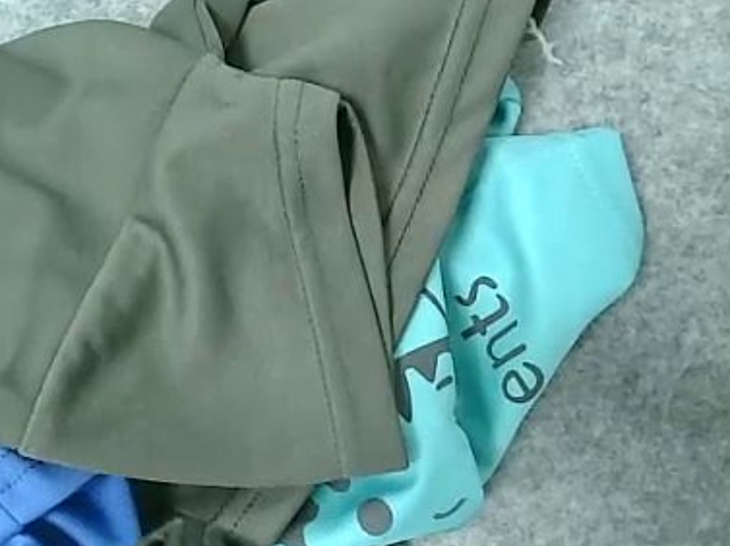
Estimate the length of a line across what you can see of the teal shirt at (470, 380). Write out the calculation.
Real size: about 14.2 cm
Endpoints: (389, 542), (596, 130)
Size in pixels = sqrt((596 - 389)^2 + (542 - 130)^2) = 461 px
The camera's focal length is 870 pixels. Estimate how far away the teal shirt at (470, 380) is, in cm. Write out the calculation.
Depth = focal length * real size / size in pixels = 870 * 14.2 / 461 = 26.8 cm
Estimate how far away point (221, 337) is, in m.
0.245
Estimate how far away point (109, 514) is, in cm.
23.1
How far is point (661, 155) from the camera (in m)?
0.285
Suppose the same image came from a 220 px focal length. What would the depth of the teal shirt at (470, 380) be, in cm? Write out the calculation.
Depth = focal length * real size / size in pixels = 220 * 14.2 / 461 = 6.8 cm
